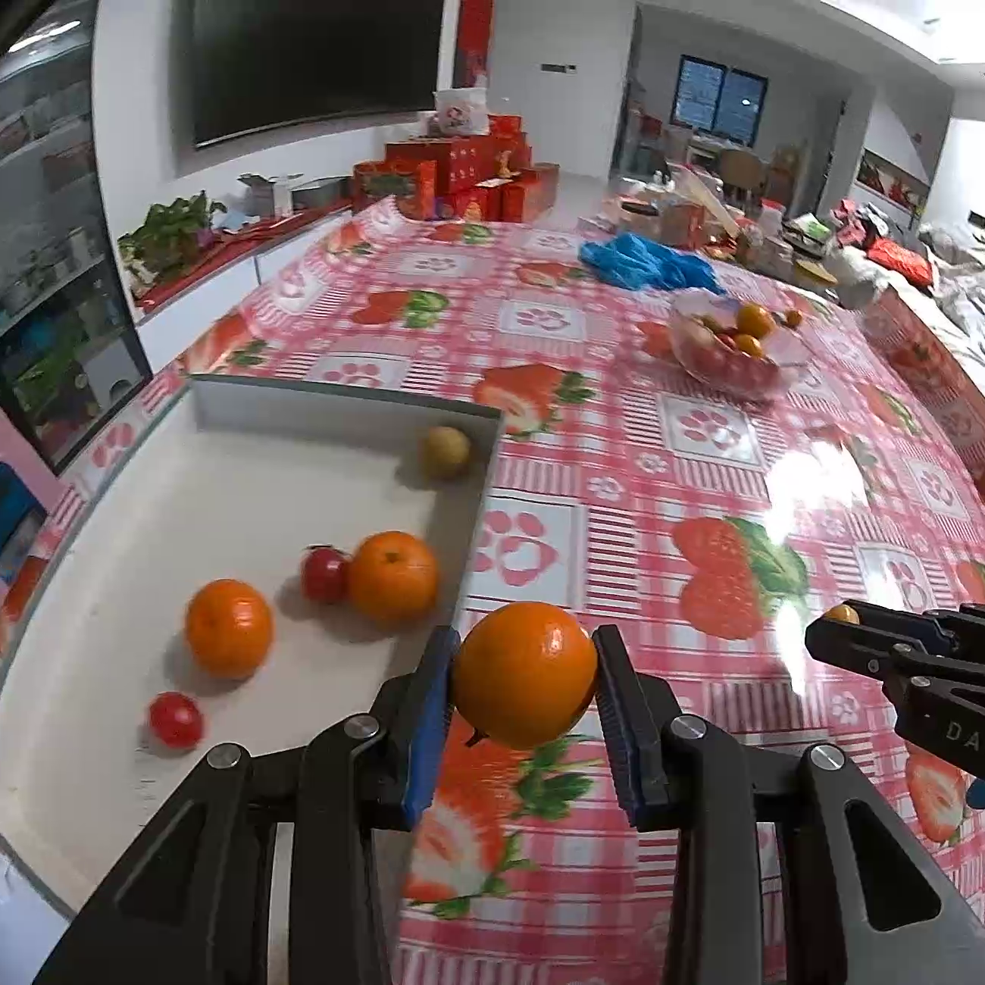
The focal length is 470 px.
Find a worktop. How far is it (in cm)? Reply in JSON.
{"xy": [673, 470], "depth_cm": 27.2}
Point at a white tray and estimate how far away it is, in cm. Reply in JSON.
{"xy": [340, 398], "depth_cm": 24.0}
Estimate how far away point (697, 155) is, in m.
3.755
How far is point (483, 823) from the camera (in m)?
0.143
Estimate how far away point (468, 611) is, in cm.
20.0
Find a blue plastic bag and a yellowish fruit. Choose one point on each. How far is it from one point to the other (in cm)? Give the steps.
Blue plastic bag: at (643, 262), depth ≈ 45.9 cm
Yellowish fruit: at (446, 453), depth ≈ 23.2 cm
Gap across the image ≈ 30.9 cm
Depth gap = 45.9 − 23.2 = 22.7 cm
Total distance = √(gap across the image² + depth gap²) = √(30.9² + 22.7²) = 38.3 cm
